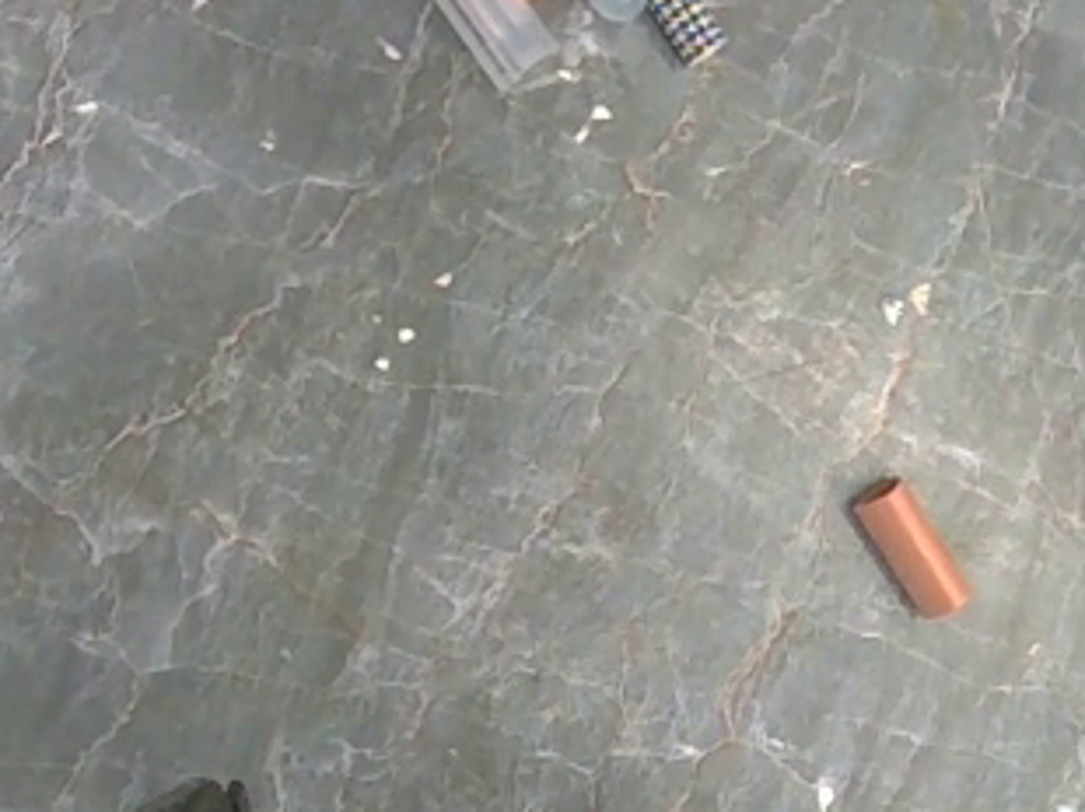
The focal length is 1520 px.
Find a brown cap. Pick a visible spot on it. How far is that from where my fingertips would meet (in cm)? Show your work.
Where the fingertips would meet: pixel (686, 806), depth ≈ 14.9 cm
Brown cap: pixel (883, 509), depth ≈ 32.2 cm
Ahead = object depth − fingertip depth = 32.2 − 14.9 = 17.3 cm
Right of the fingertips ≈ 4.0 cm
Down from the fingertips ≈ -4.2 cm
Straight-line distance = √(ahead² + right² + down²) = √(17.3² + 4.0² + (-4.2)²) = 18.2 cm
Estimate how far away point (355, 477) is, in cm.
30.3
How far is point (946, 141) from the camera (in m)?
0.33
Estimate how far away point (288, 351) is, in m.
0.30
